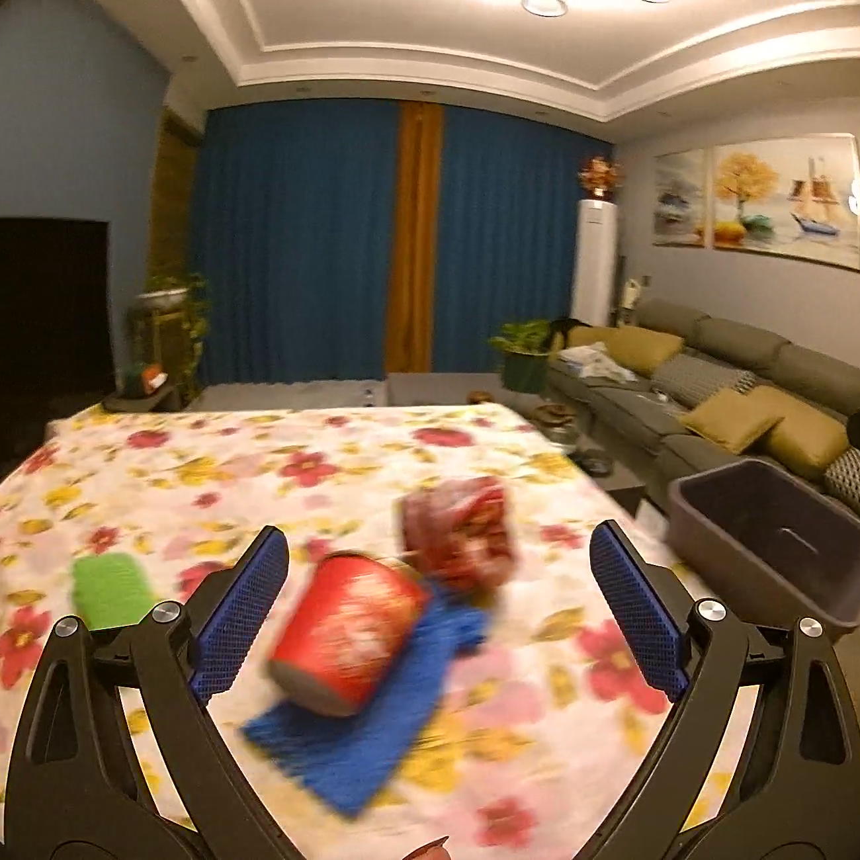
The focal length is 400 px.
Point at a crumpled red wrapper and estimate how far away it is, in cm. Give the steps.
Location: (458, 537)
Endpoints: (448, 480), (465, 595)
Apparent size = sqrt((465 - 448)**2 + (595 - 480)**2) = 116 px
Real size ~ 8.1 cm
Depth = focal length * real size / apparent size = 400 * 8.1 / 116 = 27.9 cm
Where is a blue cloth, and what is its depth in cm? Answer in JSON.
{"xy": [366, 735], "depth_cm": 15.7}
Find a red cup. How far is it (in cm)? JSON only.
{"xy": [346, 636], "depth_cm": 16.8}
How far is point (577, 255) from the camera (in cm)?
317.8
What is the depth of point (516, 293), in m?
3.328
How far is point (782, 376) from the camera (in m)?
1.522
